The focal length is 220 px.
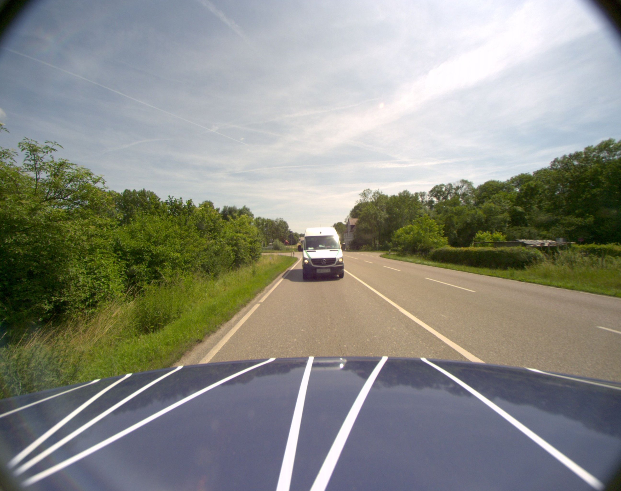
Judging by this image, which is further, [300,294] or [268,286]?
[268,286]

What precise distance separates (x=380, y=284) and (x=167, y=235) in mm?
9183

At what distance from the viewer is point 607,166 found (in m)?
35.3

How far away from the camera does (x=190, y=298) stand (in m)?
7.69

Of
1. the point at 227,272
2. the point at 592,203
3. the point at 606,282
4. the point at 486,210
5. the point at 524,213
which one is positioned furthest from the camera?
the point at 524,213

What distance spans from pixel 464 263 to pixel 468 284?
422 inches

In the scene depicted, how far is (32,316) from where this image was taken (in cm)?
435

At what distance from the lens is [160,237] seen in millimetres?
8753

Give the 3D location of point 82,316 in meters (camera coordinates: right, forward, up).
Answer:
(-5.19, 4.94, -1.55)

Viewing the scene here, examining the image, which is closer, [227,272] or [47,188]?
[47,188]

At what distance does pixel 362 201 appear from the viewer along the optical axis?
2216 inches

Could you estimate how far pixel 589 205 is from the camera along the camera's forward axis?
36.4 m

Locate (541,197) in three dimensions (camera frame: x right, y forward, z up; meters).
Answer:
(51.46, 48.95, 11.27)

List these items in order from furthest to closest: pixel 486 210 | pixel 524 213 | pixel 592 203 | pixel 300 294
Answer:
pixel 524 213 → pixel 486 210 → pixel 592 203 → pixel 300 294

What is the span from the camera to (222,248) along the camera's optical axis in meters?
12.9

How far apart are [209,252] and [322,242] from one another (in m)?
6.77

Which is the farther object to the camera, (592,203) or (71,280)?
(592,203)

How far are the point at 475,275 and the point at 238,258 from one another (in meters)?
14.4

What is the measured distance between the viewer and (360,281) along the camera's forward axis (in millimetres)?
9877

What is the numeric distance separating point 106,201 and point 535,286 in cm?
1420

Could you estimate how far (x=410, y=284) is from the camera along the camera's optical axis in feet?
29.3

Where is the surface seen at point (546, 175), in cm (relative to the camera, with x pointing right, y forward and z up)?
(4835, 4489, 1495)

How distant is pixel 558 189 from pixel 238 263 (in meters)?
62.2
